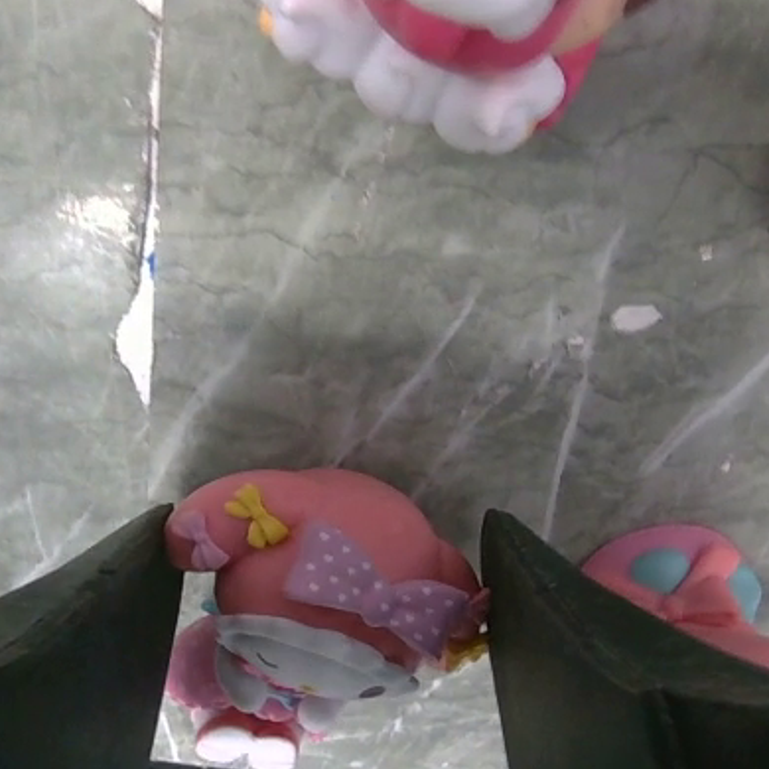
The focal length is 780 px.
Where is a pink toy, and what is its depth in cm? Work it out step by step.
Pixel: (340, 590)
Endpoints: (223, 477), (357, 698)
Apparent span = √((357 - 223)² + (698 - 477)²) = 258 px
Real span ≈ 4.3 cm
Distance from the camera = focal length × real span / apparent span = 780 × 4.3 / 258 = 13.0 cm
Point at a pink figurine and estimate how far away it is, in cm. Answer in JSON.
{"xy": [476, 52], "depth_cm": 7.5}
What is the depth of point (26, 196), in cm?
12.6
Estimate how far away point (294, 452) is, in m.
0.15
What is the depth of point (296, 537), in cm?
12.5
